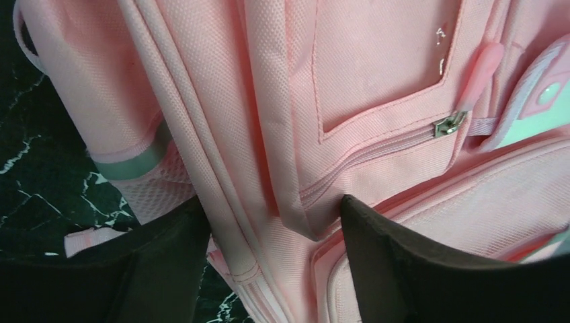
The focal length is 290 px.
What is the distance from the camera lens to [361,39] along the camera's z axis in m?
0.11

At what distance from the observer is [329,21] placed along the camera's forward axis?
0.11 m

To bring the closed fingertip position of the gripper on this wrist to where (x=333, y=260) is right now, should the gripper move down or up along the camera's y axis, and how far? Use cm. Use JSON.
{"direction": "down", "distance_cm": 3.2}

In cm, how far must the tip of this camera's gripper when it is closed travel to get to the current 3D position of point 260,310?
6.1

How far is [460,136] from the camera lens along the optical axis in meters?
0.15

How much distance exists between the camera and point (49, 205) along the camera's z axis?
6.48 inches

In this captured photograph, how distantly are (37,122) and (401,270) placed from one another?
0.576ft

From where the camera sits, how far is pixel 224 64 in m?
0.09

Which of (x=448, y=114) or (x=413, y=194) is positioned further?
(x=413, y=194)

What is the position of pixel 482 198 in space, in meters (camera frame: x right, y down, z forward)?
(0.126, 0.021, 0.178)

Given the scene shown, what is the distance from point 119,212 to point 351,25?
17.2 centimetres

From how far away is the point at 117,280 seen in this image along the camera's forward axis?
6.1cm

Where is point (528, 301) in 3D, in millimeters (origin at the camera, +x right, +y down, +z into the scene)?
(35, 19, 40)

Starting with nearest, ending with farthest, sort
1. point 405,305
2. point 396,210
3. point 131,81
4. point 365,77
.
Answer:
point 405,305 → point 131,81 → point 365,77 → point 396,210

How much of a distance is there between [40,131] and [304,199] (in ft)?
0.46

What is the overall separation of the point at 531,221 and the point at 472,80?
153 mm

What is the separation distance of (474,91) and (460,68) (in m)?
0.01

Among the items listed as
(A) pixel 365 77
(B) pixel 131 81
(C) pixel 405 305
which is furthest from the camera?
(A) pixel 365 77

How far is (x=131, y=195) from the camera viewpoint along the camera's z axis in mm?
118

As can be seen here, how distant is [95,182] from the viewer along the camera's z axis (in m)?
0.17

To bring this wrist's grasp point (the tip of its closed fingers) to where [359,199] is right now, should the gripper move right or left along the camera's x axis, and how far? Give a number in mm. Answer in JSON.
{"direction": "right", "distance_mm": 42}

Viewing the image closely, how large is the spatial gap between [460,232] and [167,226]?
0.594ft

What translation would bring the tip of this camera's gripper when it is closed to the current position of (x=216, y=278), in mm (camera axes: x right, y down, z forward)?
(-52, 80, 99)

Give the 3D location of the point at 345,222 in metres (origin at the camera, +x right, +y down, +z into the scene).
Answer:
(0.029, 0.026, 0.129)

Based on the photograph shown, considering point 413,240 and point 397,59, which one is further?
point 397,59

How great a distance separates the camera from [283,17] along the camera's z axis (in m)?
0.08

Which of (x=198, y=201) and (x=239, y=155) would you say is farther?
(x=198, y=201)
